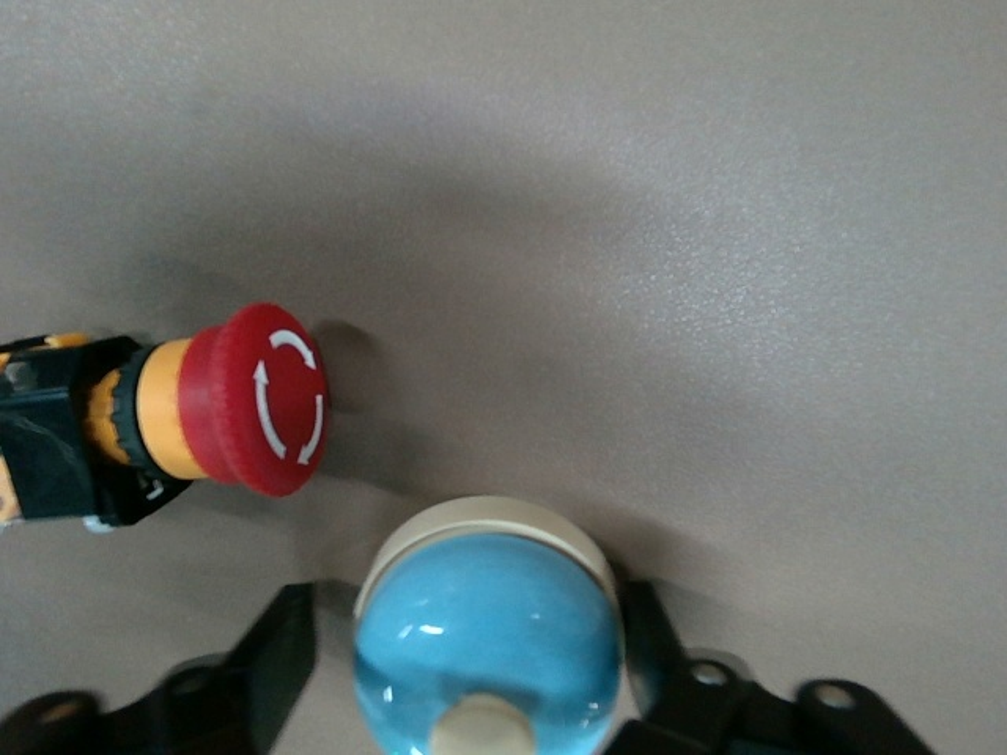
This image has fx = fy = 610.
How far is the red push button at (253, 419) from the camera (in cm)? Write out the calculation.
Real span ~ 3.5 cm
Edges: (253, 305), (253, 488)
Span in pixels = 488 - 305 = 183 px
Distance from the camera = focal length * real span / span in pixels = 610 * 3.5 / 183 = 11.7 cm
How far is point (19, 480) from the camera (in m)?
0.12
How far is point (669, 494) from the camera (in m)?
0.14
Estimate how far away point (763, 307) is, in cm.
13.3
